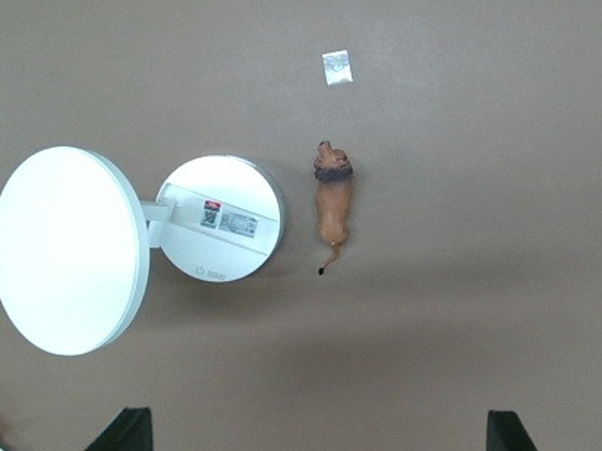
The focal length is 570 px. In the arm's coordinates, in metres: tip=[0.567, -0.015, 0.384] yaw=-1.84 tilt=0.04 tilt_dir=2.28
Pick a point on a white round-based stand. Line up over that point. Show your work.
White round-based stand: at (75, 235)
Where the gripper would land: (355, 225)
Gap right in the image ~ -0.146 m
Gap up in the image ~ 0.033 m
Image right, in the arm's axes = (cos(yaw), sin(yaw)) = (cos(-1.84), sin(-1.84)) = (-0.266, -0.964)
Image up, in the arm's axes = (-sin(yaw), cos(yaw)) = (0.964, -0.266)
Move = gap right * image right + gap up * image up = -0.146 * (-0.266, -0.964) + 0.033 * (0.964, -0.266) = (0.071, 0.132) m
New position = tip + move = (0.567, -0.015) + (0.071, 0.132) = (0.638, 0.117) m
Length of the move = sqrt(0.071**2 + 0.132**2) = 0.150 m
Already lined up (within 0.02 m)? 0.150 >= 0.02, so no
